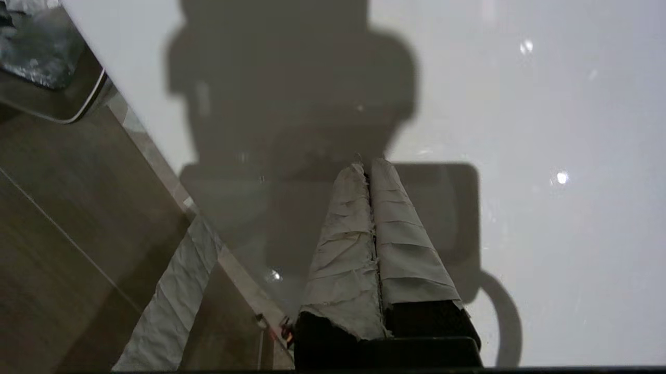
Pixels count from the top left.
Input: For this photo, is the spot at [240, 315] or the spot at [60, 303] closer to the camera?
Output: the spot at [60, 303]
Input: For this photo, is the spot at [125, 287] or the spot at [94, 337] closer to the camera?
Output: the spot at [94, 337]
Input: For this photo, is the spot at [108, 268] or the spot at [54, 104] closer to the camera?
Output: the spot at [54, 104]
Input: Determine whether the spot at [206, 255] is positioned at a distance of less than 27 centimetres from the camera. True or false?
Output: false
Input: I need the actual distance from the spot at [60, 303] to the spot at [108, 268], not the on-screen one. Give it in cm.
Output: about 10.4 centimetres
